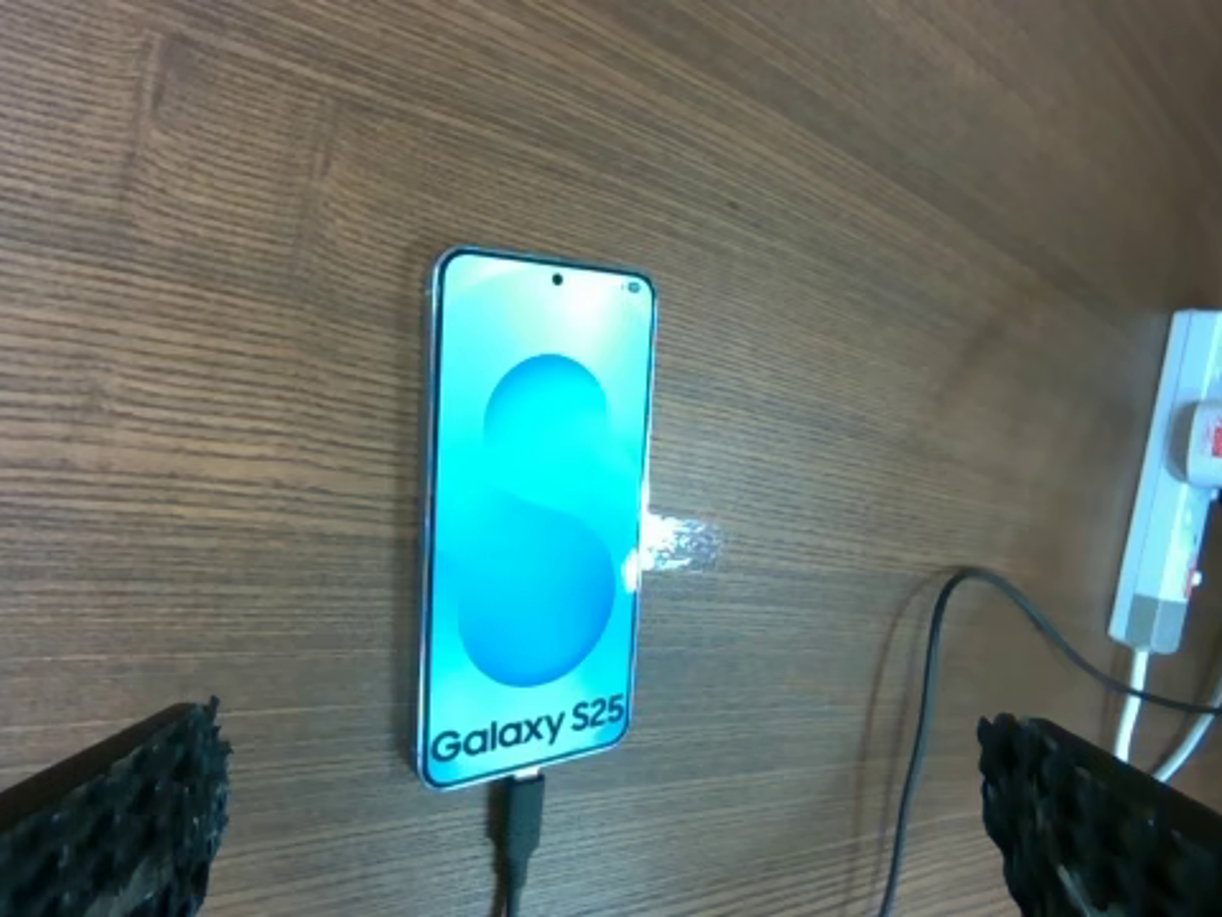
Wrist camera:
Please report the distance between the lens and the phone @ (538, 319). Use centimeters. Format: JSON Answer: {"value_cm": 22}
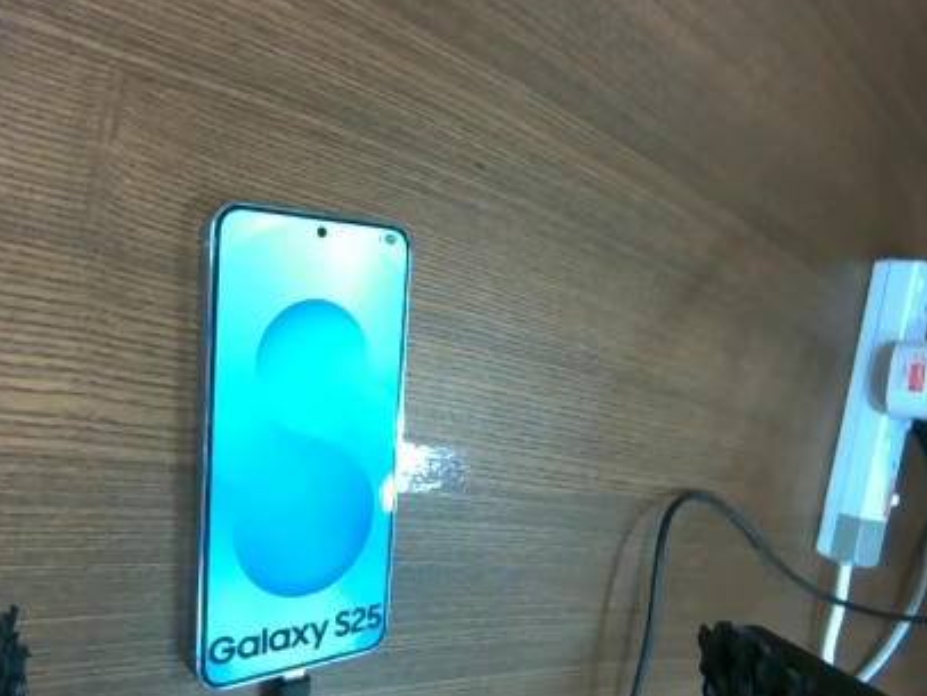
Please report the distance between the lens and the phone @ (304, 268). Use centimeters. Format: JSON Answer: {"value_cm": 22}
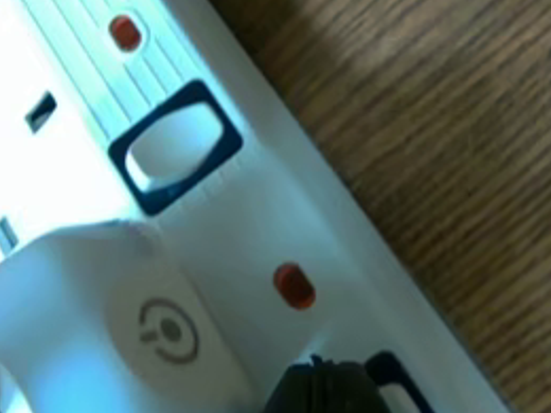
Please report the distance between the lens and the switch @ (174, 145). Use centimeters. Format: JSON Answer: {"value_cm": 11}
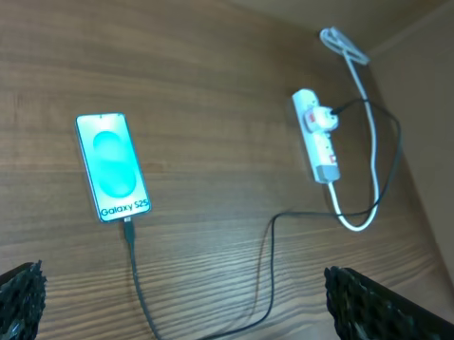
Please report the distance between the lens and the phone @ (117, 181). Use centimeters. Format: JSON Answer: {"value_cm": 40}
